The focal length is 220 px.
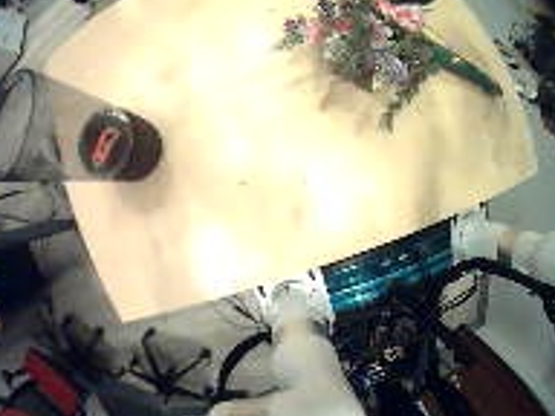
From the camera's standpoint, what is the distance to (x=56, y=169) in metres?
0.15

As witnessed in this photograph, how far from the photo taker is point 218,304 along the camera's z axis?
1.14 m

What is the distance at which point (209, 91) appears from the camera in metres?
0.35

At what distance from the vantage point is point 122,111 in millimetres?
256

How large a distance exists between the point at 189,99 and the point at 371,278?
50.5cm

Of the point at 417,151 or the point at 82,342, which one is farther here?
the point at 82,342

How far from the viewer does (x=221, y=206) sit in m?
0.37

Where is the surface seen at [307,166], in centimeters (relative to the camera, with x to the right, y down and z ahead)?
(5.1, -7.1, 36.8)

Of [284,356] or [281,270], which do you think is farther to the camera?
[281,270]

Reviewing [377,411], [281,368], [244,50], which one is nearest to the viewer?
[281,368]

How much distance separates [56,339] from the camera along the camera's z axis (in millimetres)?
1074

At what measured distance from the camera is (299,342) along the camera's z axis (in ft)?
0.81

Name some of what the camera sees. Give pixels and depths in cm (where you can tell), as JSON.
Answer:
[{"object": "vase", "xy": [56, 137]}, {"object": "bouquet", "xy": [383, 41]}, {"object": "pale table", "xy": [244, 180], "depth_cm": 36.5}]

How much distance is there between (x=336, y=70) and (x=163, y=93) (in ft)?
1.03

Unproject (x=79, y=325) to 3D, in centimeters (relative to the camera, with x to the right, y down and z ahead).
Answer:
(-155.1, 87.7, 108.9)

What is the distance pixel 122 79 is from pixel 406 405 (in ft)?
3.97

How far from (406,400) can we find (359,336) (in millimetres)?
397

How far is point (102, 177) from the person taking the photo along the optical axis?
0.24 meters
